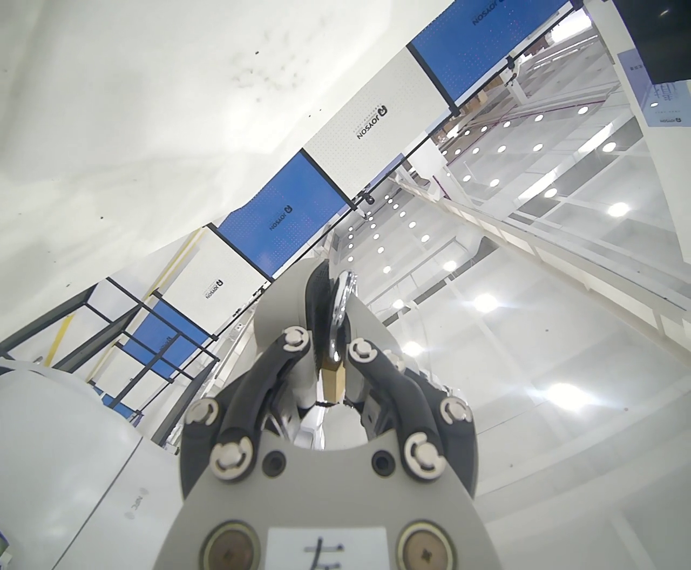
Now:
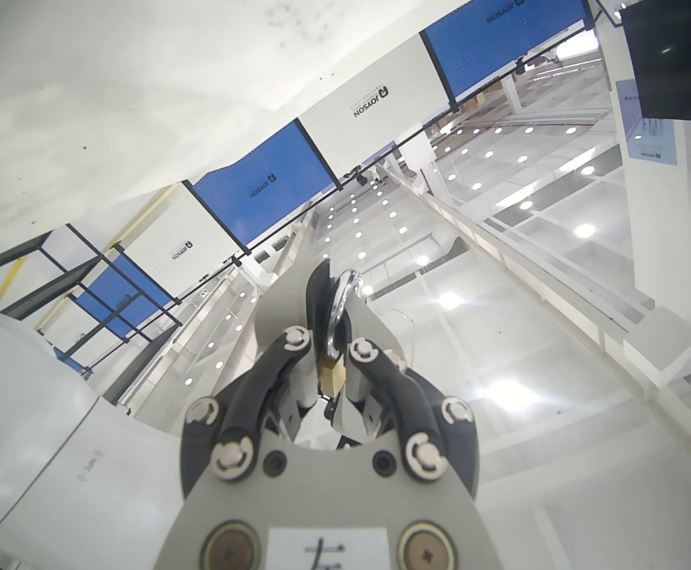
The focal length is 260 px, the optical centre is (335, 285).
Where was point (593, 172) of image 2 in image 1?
[615, 148]
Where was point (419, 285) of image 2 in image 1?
[450, 291]
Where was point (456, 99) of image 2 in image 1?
[456, 103]
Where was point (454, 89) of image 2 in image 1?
[452, 94]
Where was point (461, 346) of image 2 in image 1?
[507, 350]
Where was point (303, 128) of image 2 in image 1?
[310, 157]
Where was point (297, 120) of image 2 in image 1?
[302, 150]
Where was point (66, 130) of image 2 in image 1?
[81, 207]
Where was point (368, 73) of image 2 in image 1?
[365, 96]
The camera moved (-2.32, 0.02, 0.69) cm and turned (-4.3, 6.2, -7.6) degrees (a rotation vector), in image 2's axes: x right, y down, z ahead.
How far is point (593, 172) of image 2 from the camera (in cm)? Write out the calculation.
In image 1: (615, 148)
Lens distortion: too large to triangulate
Depth ≈ 652.1 cm
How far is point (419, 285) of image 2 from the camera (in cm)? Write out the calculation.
In image 1: (450, 291)
Lens distortion: small
With the camera's turn undone = (450, 291) rotated by (4.3, -6.2, 7.6) degrees = (417, 284)
Parallax in x = 417 - 419 = -2 px, too small to triangulate
Depth ≈ 795.0 cm
